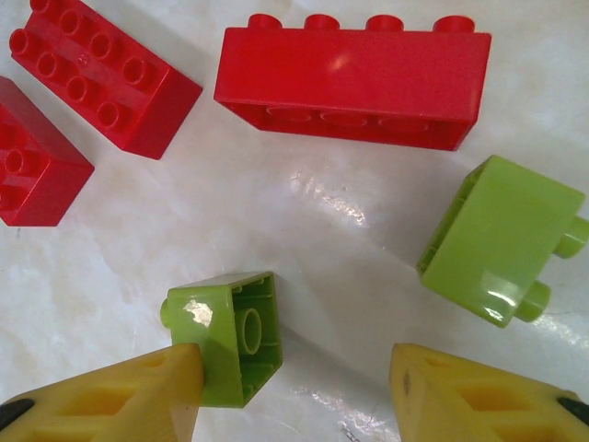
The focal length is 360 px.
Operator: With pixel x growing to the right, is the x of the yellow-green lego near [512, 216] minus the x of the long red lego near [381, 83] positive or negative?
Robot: Positive.
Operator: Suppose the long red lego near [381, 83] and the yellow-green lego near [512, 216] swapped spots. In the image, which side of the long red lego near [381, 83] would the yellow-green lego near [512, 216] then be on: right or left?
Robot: Left.
